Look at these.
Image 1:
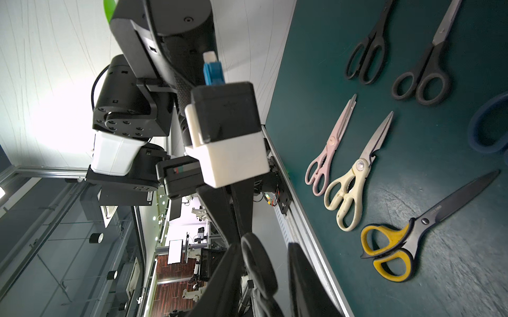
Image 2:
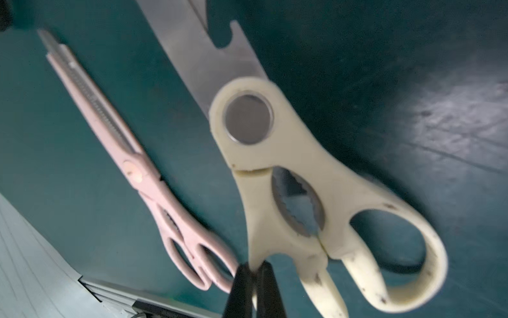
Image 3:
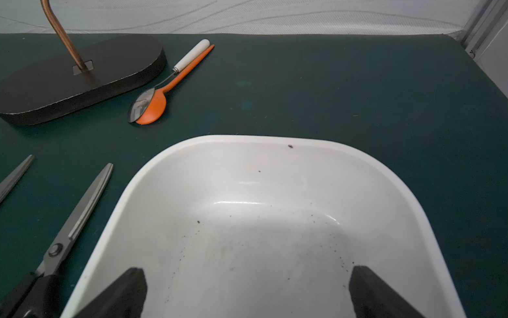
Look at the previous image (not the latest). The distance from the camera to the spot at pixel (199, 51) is 3 in.
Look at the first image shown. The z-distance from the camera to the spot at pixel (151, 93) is 7 in.
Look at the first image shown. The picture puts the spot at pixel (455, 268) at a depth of 7 in.
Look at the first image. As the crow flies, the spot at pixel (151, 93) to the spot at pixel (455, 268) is 14 in.
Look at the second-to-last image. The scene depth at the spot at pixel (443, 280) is 4 in.
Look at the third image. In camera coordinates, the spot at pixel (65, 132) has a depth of 10 in.
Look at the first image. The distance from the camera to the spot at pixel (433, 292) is 7 in.
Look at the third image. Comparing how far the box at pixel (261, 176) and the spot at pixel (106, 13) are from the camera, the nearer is the box at pixel (261, 176).
